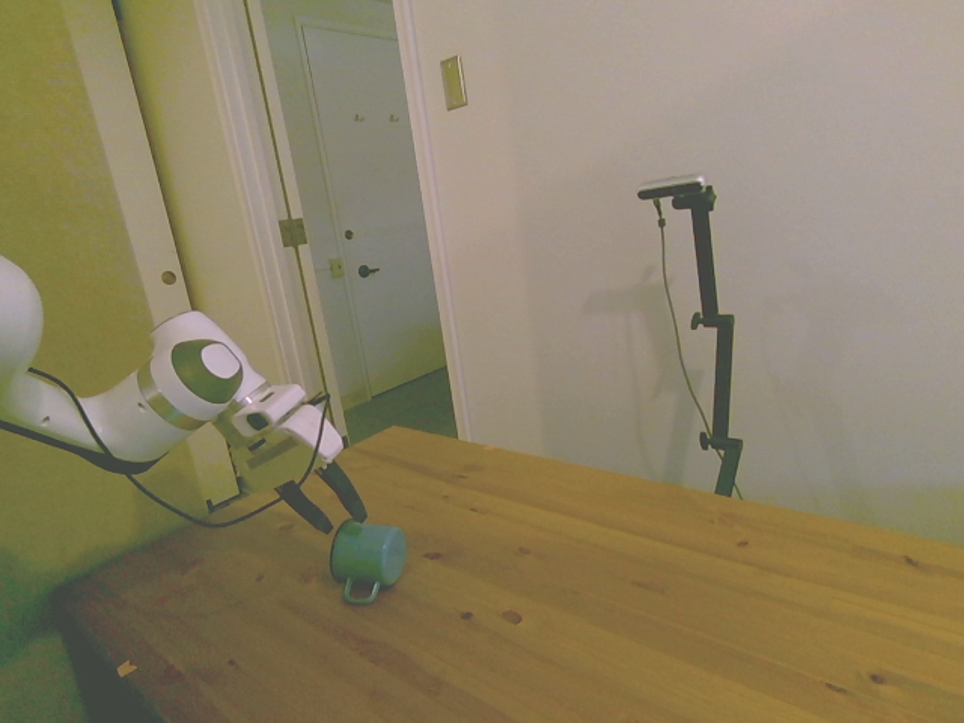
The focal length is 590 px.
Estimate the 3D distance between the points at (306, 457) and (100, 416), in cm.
23.0
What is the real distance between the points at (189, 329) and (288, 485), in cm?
25.7
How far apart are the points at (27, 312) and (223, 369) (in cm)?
22.3
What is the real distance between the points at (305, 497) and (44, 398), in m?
0.353
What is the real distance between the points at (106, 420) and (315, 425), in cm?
22.4
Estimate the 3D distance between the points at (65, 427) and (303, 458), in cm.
25.7
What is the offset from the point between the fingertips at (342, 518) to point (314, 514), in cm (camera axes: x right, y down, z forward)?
-4.5, -0.2, 1.6
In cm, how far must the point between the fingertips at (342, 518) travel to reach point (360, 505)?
4.9
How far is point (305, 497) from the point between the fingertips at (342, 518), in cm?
6.5
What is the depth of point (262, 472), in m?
0.824
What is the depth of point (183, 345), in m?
0.668
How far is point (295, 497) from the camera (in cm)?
83.8
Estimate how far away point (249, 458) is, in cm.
82.6
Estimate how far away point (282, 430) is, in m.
0.733
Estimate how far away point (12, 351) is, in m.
0.481
